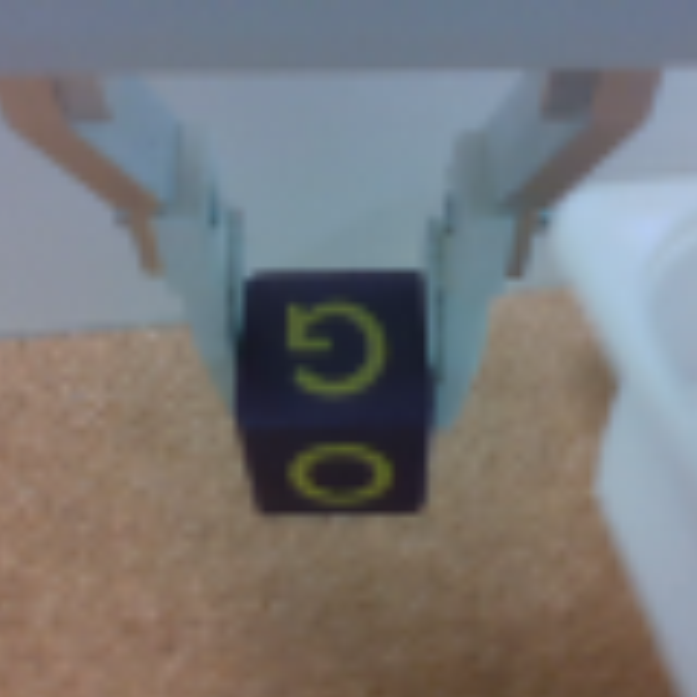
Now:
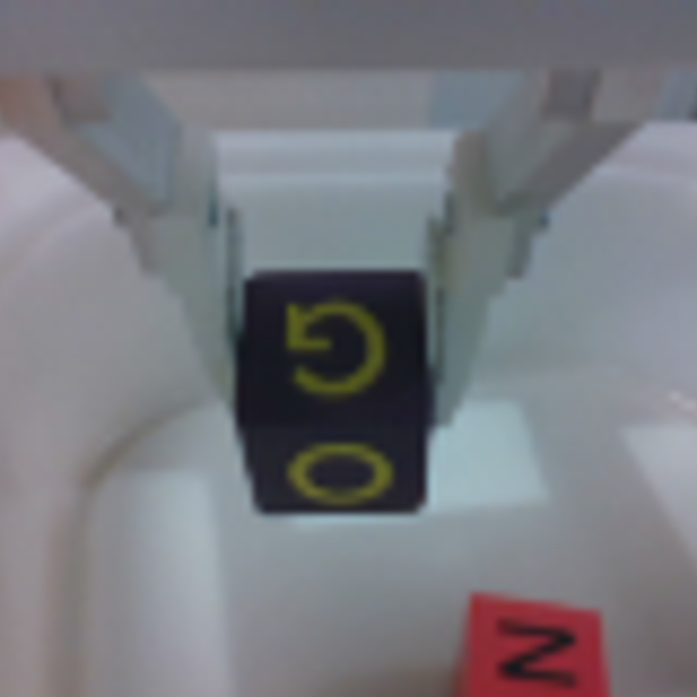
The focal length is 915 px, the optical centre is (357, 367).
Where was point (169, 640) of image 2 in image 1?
out of view
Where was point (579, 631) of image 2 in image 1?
out of view
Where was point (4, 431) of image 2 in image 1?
[636, 430]
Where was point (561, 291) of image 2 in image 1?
out of view
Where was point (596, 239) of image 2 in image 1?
out of view
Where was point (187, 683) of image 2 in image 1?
out of view
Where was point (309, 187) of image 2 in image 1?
out of view
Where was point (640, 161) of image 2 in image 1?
out of view
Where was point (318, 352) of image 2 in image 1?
moved
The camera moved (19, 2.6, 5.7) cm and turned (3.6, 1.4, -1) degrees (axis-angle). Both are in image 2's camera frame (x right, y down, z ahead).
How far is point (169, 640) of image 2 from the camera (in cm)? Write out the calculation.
In image 1: out of view, so can't triangulate
Estimated depth: about 27.9 cm
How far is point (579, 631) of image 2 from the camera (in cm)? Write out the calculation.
In image 1: out of view, so can't triangulate
Estimated depth: about 24.5 cm
